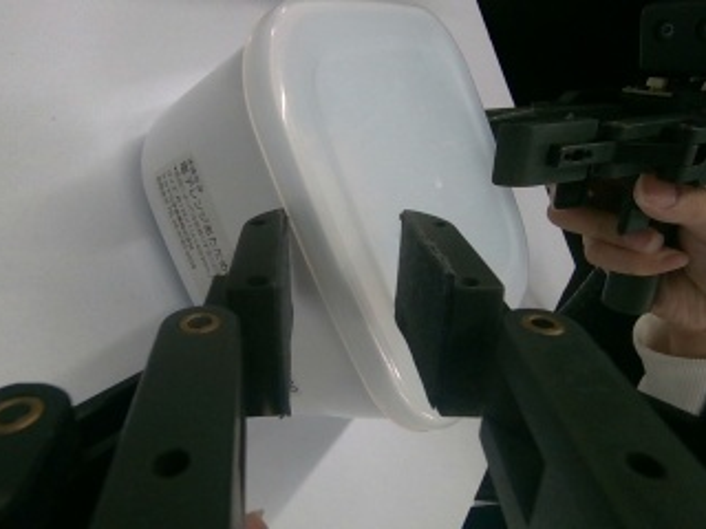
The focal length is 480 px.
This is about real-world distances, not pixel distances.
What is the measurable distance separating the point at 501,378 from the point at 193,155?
0.09m

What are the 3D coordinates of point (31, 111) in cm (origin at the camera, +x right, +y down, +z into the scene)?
(-8.4, -4.0, 11.8)

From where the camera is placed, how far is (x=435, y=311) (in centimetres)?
8.2

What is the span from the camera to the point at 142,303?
131 mm

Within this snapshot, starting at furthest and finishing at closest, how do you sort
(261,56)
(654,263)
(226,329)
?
1. (654,263)
2. (261,56)
3. (226,329)

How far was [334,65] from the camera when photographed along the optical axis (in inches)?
4.70

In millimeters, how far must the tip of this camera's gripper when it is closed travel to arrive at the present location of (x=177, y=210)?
49

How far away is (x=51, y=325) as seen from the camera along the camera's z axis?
11.1 cm

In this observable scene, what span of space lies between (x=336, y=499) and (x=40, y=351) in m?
0.12

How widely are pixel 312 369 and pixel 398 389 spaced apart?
2.3 centimetres

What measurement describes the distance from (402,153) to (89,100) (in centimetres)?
9.1

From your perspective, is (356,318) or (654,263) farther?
(654,263)

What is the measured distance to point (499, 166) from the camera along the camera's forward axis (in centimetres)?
18.4

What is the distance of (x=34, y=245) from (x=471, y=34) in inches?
16.78

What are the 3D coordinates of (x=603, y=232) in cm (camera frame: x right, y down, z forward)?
(11.8, -1.5, 23.7)

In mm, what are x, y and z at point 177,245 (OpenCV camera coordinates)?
(-50, -5, 133)

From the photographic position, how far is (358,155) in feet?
0.39

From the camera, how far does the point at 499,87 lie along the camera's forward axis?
471mm

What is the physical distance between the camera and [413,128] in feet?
0.48

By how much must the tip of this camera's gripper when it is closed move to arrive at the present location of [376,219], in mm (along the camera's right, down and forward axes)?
(9, -6, 3)

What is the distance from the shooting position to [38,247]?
112mm

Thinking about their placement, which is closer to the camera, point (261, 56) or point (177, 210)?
point (261, 56)

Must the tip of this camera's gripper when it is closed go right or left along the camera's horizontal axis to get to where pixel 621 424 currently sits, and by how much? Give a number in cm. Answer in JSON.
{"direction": "right", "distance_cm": 3.4}

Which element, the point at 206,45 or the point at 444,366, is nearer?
the point at 444,366

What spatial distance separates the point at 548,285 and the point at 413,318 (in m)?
0.37

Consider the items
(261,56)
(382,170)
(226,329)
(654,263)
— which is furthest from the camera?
(654,263)

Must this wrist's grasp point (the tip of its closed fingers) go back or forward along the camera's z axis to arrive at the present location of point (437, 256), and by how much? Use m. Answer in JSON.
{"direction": "back", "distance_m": 0.023}
